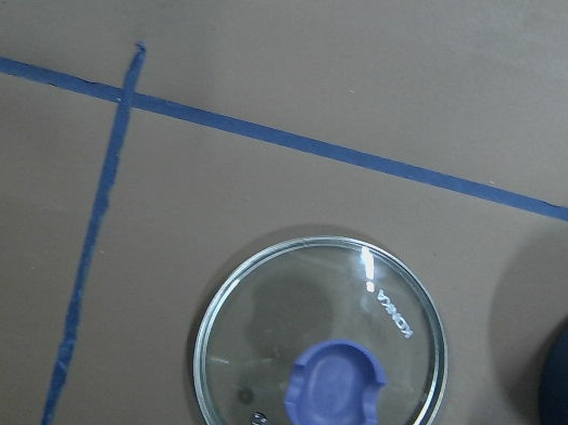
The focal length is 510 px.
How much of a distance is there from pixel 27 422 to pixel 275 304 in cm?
17.9

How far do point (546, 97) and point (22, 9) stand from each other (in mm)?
360

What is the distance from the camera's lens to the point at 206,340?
34.2cm

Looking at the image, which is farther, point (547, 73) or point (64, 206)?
point (547, 73)

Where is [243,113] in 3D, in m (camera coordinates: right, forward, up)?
(-0.027, 0.338, 0.067)

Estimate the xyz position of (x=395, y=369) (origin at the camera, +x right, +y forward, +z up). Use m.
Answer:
(0.079, 0.356, -0.110)

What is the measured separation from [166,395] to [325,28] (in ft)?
0.884

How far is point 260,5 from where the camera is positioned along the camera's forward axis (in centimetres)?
33.5

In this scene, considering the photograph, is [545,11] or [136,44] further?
[545,11]

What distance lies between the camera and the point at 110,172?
1.091 ft

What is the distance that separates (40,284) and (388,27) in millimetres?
288

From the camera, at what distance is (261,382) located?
1.141 feet

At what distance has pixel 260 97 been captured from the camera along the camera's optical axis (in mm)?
339

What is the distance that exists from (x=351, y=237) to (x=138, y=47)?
7.50 inches

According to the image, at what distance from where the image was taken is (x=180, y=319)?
341 millimetres

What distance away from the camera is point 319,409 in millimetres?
300

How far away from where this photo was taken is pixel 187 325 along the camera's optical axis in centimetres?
34.2

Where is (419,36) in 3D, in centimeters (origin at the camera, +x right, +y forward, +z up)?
(9.4, 34.6, 12.2)

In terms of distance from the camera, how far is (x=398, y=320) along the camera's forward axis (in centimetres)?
35.4

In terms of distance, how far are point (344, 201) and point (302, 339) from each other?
10.0cm
